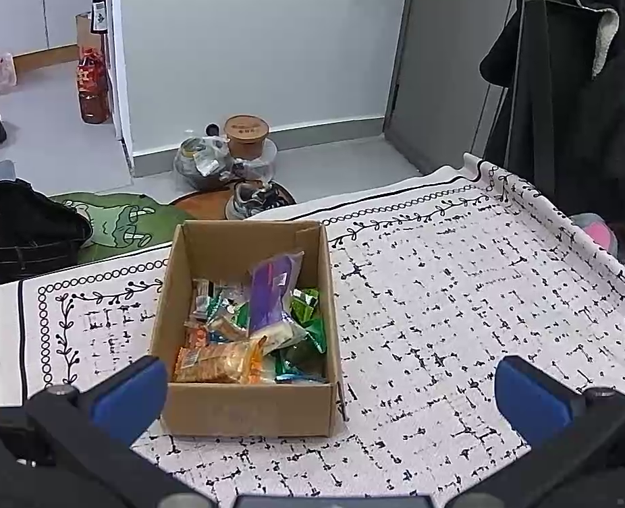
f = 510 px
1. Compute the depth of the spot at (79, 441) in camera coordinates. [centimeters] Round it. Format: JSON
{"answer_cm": 7}
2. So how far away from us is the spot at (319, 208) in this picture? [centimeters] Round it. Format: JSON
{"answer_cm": 69}
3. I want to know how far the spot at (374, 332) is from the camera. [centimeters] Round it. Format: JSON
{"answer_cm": 54}
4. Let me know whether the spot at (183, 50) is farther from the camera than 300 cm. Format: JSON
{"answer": false}
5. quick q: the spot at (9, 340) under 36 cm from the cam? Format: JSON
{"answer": false}
